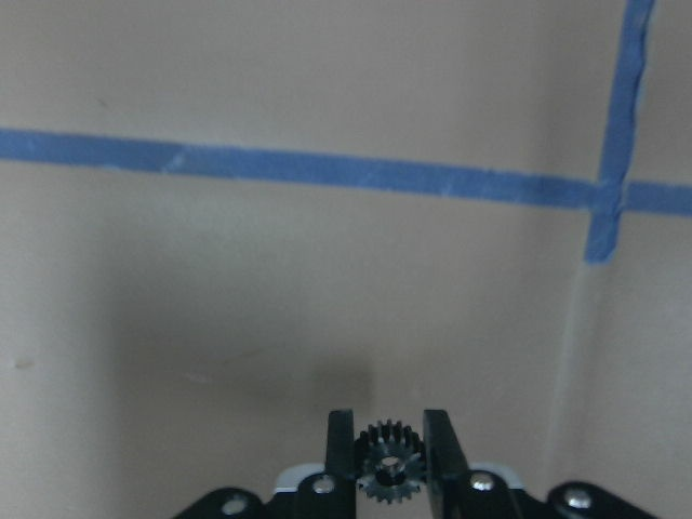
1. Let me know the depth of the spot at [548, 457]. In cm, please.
17.6 centimetres
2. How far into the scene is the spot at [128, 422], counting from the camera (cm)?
17.7 centimetres
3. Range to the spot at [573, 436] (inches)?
6.9 inches
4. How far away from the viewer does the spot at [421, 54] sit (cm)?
15.6 centimetres
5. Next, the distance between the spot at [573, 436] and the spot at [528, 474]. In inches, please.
0.8 inches
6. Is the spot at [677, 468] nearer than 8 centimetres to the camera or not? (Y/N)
N
